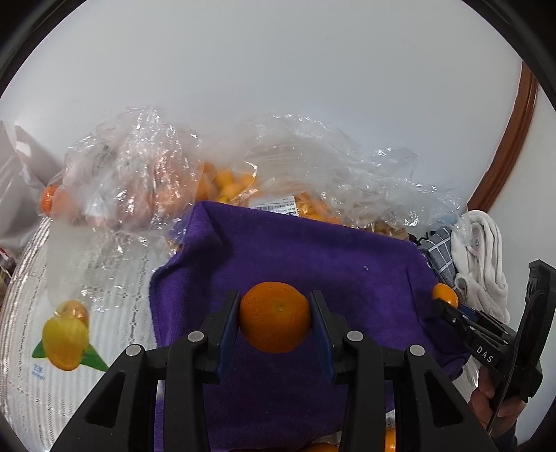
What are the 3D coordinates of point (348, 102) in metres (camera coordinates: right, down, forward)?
(0.110, -0.208, 0.256)

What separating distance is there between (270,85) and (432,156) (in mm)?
356

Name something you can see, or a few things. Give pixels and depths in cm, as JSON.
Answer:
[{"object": "kumquat", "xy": [444, 295], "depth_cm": 18.3}, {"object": "purple towel", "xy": [330, 257], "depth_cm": 25.8}]

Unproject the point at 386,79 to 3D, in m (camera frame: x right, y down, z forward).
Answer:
(0.175, -0.254, 0.227)

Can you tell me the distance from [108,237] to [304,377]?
0.755 ft

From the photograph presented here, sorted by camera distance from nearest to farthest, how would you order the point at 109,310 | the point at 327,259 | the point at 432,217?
1. the point at 109,310
2. the point at 327,259
3. the point at 432,217

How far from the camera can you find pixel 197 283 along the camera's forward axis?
0.523ft

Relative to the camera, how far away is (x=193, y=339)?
7.2 cm

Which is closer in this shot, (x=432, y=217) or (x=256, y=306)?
(x=256, y=306)

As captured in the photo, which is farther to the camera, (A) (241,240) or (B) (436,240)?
(B) (436,240)

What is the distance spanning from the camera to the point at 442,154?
334 mm

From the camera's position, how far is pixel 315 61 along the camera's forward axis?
210mm

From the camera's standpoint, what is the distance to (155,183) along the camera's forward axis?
0.184 meters

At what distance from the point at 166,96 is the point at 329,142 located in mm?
233

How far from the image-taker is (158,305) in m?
0.131

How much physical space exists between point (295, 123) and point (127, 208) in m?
0.221

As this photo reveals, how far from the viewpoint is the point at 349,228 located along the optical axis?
0.850ft

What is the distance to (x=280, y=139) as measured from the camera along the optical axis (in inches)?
9.63
